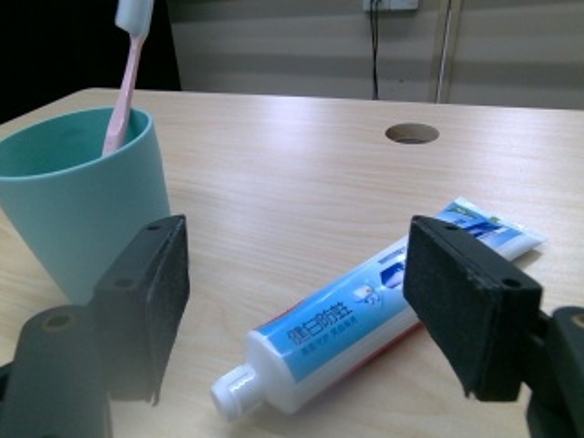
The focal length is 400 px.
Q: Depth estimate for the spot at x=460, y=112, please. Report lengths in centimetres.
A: 42.5
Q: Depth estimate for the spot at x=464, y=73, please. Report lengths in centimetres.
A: 133.1
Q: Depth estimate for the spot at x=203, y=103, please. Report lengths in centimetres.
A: 52.6
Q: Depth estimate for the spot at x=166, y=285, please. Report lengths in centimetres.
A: 8.1
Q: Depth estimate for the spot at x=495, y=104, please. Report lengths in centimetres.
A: 135.0
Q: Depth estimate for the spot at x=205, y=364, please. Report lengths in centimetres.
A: 19.7
